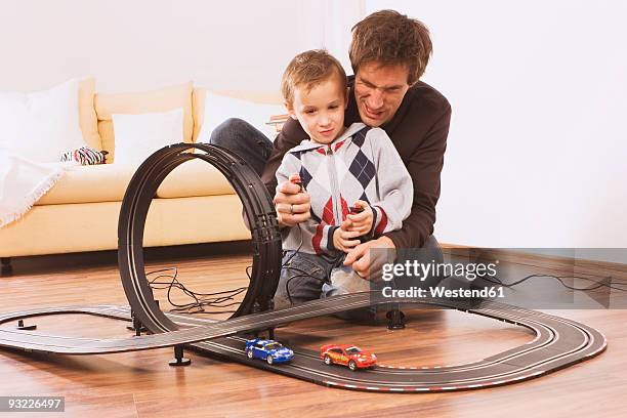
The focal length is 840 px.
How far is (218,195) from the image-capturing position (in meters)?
3.88

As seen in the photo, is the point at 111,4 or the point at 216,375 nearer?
the point at 216,375

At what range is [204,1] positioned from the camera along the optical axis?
5.14 m

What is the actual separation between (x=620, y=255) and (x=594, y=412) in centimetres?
154

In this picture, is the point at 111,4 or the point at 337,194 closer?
the point at 337,194

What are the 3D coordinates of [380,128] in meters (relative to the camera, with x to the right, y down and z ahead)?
(0.18, -0.22, 2.28)

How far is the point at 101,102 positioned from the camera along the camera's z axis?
4.61 metres

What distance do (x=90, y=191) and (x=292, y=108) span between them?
5.62ft

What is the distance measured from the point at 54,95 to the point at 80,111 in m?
0.15

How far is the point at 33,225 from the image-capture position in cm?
358

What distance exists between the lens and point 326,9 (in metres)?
4.95

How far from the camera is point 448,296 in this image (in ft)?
7.44

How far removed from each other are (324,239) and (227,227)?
1757 mm

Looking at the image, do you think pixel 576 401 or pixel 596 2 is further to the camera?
pixel 596 2

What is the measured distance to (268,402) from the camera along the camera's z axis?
4.82 feet

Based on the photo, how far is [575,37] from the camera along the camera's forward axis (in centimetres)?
292

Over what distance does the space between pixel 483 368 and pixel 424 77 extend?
246 centimetres

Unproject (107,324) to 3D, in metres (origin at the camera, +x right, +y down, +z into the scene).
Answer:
(-0.56, 0.31, 2.28)

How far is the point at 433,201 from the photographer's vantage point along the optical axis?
7.59ft

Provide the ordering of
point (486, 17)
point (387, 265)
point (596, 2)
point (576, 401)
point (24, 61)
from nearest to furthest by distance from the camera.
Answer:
point (576, 401) < point (387, 265) < point (596, 2) < point (486, 17) < point (24, 61)

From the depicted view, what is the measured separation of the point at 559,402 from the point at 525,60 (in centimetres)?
202

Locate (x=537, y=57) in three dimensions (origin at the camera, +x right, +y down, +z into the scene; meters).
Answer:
(0.83, -0.56, 3.11)

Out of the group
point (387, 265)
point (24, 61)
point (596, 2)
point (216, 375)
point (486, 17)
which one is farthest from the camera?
point (24, 61)
